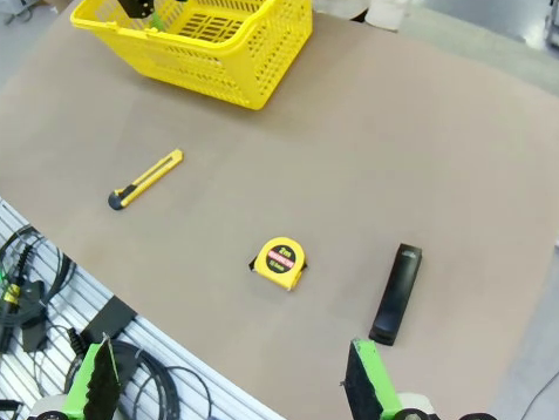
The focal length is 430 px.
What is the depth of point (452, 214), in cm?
50.4
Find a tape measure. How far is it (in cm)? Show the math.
Location: (281, 261)
Endpoints: (270, 280), (292, 239)
Size in pixels = sqrt((292 - 270)^2 + (280 - 239)^2) = 47 px
True size ≈ 5.8 cm
Depth = focal length * true size / size in pixels = 430 * 5.8 / 47 = 53.1 cm
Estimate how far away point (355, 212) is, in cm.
54.9
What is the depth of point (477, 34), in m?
1.597
